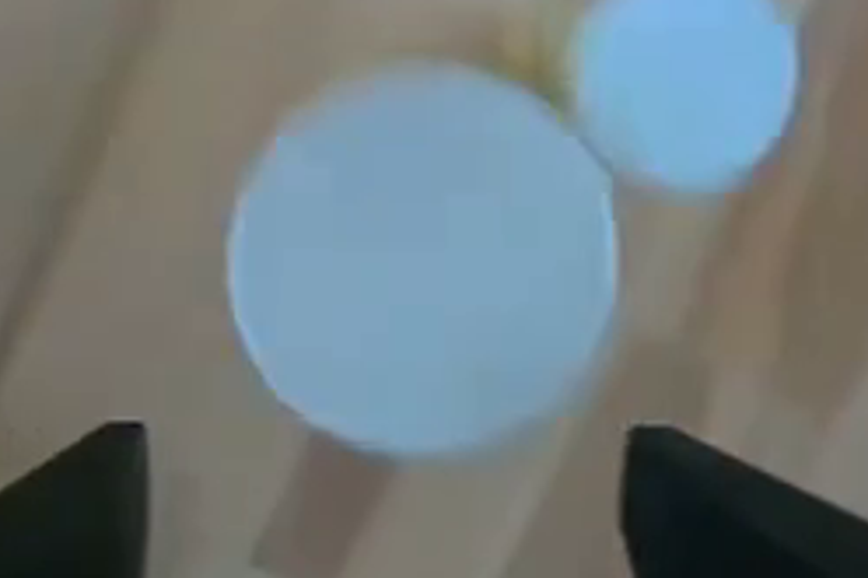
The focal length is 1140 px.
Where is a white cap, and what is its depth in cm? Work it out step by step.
Pixel: (421, 229)
Edges: (421, 64), (421, 453)
Span in pixels = 453 - 64 = 389 px
Actual span ~ 4.3 cm
Distance from the camera = focal length * actual span / span in pixels = 1140 * 4.3 / 389 = 12.6 cm
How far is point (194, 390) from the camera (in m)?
0.20
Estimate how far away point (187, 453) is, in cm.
19.8
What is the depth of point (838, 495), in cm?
20.4
